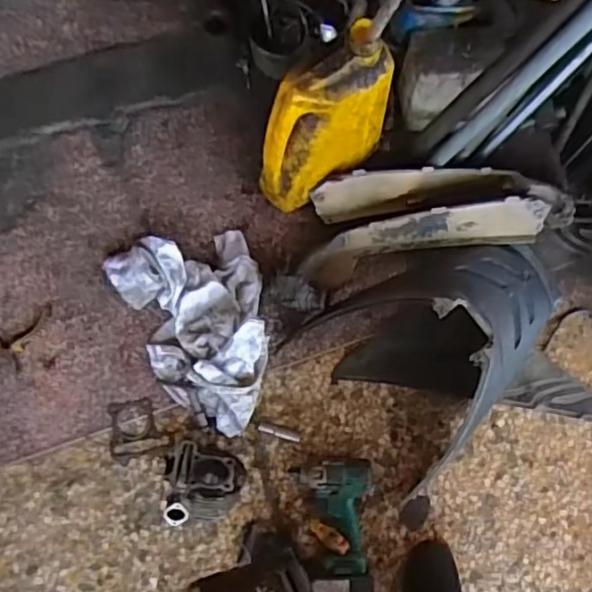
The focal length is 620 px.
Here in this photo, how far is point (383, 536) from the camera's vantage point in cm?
103.2

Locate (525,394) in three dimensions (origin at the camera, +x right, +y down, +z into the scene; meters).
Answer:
(0.424, 0.184, 1.084)

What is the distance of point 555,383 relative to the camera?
3.555 feet

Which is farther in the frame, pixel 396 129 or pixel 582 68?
pixel 396 129

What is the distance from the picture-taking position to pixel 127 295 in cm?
110.5

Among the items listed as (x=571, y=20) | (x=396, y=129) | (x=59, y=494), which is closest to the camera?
(x=571, y=20)

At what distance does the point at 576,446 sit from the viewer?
41.48 inches

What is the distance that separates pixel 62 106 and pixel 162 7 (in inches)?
9.78

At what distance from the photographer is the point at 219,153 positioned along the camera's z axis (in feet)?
3.90

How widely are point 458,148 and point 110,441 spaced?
0.77 meters

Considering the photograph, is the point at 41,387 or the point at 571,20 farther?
the point at 41,387

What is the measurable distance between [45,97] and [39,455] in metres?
0.61

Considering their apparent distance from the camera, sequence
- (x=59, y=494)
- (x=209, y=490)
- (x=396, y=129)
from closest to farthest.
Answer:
1. (x=209, y=490)
2. (x=59, y=494)
3. (x=396, y=129)

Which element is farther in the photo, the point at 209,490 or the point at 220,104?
the point at 220,104

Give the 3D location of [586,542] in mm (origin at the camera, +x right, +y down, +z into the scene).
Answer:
(527, 447, 1017)

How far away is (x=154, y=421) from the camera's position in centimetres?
108.7

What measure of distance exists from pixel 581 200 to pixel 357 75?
524 millimetres

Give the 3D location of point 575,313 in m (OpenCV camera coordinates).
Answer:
(0.520, 0.038, 1.103)

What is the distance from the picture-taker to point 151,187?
117.4 centimetres

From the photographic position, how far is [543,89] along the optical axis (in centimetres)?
101.6

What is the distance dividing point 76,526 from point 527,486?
2.569 feet

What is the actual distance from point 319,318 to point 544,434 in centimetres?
45.8

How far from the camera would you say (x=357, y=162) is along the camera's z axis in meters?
1.12
